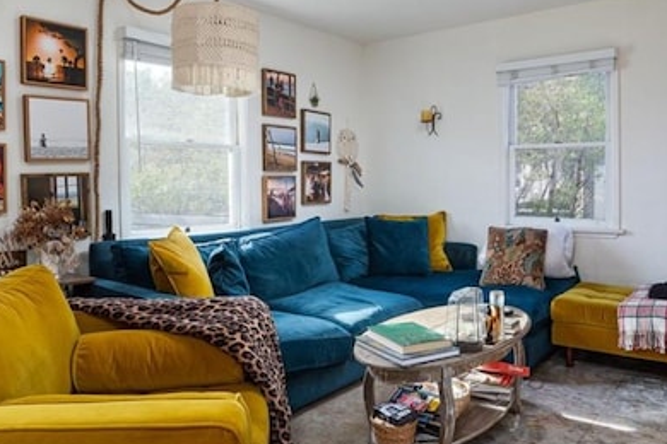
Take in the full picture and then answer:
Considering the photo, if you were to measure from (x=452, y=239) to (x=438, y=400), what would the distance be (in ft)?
7.63

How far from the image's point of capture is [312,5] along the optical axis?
379 centimetres

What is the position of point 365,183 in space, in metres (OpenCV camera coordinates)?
(0.30, -0.38, 5.00)

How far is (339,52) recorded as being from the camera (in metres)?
4.69

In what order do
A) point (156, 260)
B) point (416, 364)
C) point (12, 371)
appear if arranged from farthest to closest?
point (156, 260) > point (416, 364) > point (12, 371)

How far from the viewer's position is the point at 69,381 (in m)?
1.66

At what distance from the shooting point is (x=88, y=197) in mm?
2963

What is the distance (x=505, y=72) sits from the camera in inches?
163

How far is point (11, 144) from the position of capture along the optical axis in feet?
8.74

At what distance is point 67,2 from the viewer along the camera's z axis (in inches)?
111

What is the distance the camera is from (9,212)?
267 cm

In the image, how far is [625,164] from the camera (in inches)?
147

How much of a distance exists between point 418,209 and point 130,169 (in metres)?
2.54

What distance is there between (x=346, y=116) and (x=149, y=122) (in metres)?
2.01

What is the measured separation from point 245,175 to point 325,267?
36.1 inches

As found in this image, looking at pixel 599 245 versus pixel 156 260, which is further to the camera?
pixel 599 245

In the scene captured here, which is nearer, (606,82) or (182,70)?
(182,70)

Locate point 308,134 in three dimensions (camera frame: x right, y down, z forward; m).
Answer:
(-0.21, -0.75, 4.38)

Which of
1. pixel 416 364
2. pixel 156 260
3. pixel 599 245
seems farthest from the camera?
pixel 599 245

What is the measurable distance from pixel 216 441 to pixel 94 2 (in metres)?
2.77

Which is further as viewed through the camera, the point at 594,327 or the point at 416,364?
the point at 594,327

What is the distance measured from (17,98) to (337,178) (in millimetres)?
2650

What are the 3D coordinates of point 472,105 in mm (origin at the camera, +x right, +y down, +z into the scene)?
(1162, -984, 4348)
